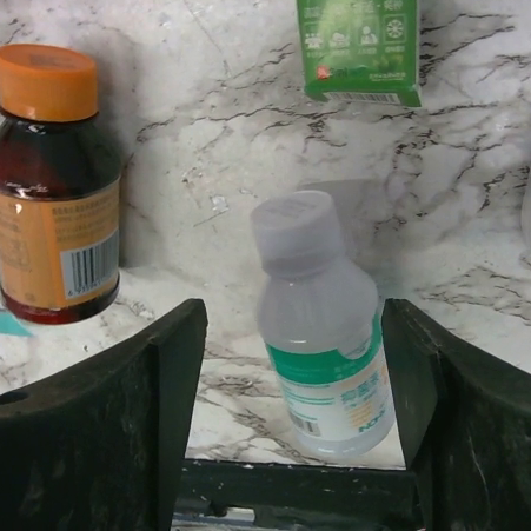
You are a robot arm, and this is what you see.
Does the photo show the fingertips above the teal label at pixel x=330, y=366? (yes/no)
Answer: Yes
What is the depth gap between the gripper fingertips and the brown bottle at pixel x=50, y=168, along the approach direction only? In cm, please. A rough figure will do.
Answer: 4 centimeters
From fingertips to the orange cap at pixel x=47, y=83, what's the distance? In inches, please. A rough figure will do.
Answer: 4 inches
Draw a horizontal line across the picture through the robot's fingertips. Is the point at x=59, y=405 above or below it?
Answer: Below
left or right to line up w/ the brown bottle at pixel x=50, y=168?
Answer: Left
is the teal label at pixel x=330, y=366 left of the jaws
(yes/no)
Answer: No
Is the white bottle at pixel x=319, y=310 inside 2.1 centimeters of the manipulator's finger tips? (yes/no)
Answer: Yes
